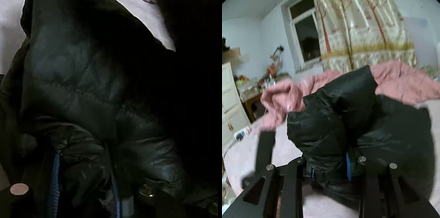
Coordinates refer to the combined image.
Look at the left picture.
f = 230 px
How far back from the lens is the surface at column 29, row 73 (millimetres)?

105 mm.

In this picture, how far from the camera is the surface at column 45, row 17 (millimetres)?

115 mm.

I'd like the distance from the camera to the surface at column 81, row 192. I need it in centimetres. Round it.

10 cm.

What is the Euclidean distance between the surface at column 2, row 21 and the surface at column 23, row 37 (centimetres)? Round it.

3 cm.

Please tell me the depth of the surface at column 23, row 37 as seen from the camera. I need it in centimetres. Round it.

23 cm.

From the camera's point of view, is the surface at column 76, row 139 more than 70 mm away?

Yes.

